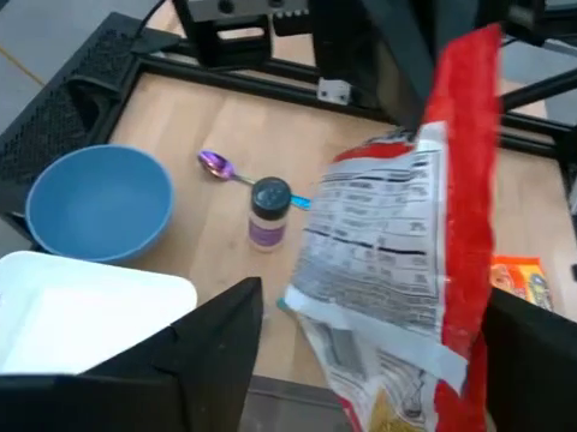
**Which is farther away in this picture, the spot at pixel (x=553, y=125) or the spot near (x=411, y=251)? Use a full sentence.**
Comparing the spot at pixel (x=553, y=125) with the spot near (x=411, y=251), the object at greater depth is the spot at pixel (x=553, y=125).

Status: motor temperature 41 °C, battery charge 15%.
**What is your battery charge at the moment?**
My battery charge is 15%.

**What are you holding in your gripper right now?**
I'm holding a red and white packet with printed text on it.

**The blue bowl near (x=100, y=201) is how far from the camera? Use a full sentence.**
The z-distance from the camera to the blue bowl near (x=100, y=201) is 49.6 centimetres.

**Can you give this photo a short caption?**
A robot gripper works above a light wooden tabletop scattered with household items.

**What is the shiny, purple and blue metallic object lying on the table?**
It looks like a spoon with a colourful metallic finish.

